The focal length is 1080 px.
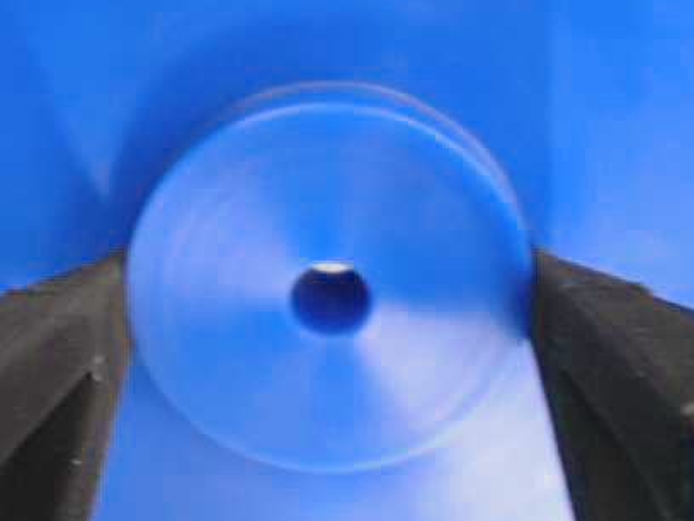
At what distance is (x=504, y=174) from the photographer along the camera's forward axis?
6.85 inches

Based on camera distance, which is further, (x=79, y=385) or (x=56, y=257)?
(x=56, y=257)

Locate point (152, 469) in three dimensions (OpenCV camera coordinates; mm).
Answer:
(-34, 36, 189)

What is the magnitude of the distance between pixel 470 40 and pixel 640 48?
2.7 cm

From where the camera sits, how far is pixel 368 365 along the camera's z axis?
0.574 ft

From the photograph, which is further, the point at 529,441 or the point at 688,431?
the point at 529,441

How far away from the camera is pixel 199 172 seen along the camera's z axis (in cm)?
16.3

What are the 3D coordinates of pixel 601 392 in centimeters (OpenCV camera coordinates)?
(2.9, 1.5, 12.4)

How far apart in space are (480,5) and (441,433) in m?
0.068

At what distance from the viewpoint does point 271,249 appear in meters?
0.168

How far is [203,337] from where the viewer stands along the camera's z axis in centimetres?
17.2

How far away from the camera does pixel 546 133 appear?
174mm

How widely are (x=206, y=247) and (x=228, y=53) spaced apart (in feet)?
0.099

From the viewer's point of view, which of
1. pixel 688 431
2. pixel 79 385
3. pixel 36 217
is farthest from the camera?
pixel 36 217

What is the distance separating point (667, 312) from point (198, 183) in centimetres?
7.3

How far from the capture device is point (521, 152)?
0.573ft

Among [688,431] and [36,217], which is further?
[36,217]

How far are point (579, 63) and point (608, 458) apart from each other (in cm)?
6.7

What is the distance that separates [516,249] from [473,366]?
0.022 metres

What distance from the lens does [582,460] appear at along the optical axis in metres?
0.137

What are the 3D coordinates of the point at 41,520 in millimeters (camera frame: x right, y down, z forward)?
(-37, 32, 133)

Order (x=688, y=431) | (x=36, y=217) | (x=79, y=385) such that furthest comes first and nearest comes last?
1. (x=36, y=217)
2. (x=79, y=385)
3. (x=688, y=431)

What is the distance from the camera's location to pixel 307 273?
18.1 cm
